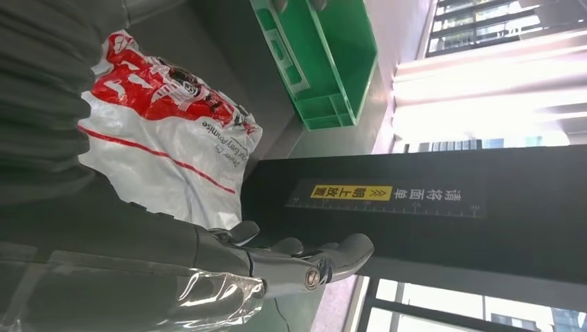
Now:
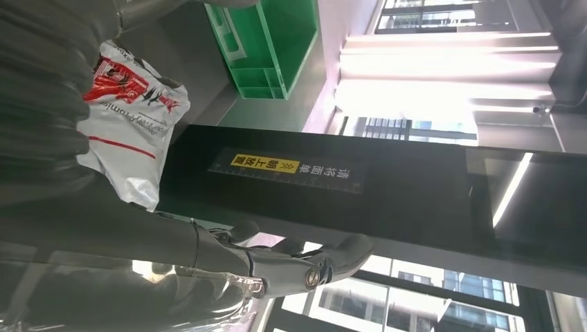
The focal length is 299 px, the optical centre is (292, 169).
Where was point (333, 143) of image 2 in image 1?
[431, 160]
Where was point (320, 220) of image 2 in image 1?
[437, 256]
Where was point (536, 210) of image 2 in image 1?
out of view
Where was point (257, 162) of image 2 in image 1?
[341, 192]
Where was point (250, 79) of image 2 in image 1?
[315, 109]
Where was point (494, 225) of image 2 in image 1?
out of view
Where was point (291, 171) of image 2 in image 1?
[383, 198]
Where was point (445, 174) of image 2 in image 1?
out of view
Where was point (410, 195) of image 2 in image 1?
[563, 215]
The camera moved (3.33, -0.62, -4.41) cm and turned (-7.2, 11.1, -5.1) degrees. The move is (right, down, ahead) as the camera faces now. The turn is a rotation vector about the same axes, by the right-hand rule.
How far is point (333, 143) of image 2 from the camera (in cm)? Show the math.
Same point in image 1: (431, 160)
Lens distortion: small
Corrected for the turn = (431, 160) rotated by (7.2, -11.1, 5.1) degrees = (368, 133)
Parallax in x = 368 − 333 = 35 px
Pixels from centre = 368 − 292 = 76 px
Depth = (focal length × move right − pixels from centre × move ahead) / parallax = (299 × 3.33 − 76 × (-4.41)) / 35 = (995.67 − (-335.16)) / 35 = 1330.83 / 35 = 38.0 cm
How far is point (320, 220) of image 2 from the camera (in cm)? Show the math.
Same point in image 1: (437, 256)
Lens distortion: small
Corrected for the turn = (437, 256) rotated by (7.2, -11.1, 5.1) degrees = (362, 221)
Parallax in x = 362 − 320 = 42 px
Pixels from centre = 362 − 292 = 70 px
Depth = (focal length × move right − pixels from centre × move ahead) / parallax = (299 × 3.33 − 70 × (-4.41)) / 42 = (995.67 − (-308.7)) / 42 = 1304.37 / 42 = 31.1 cm
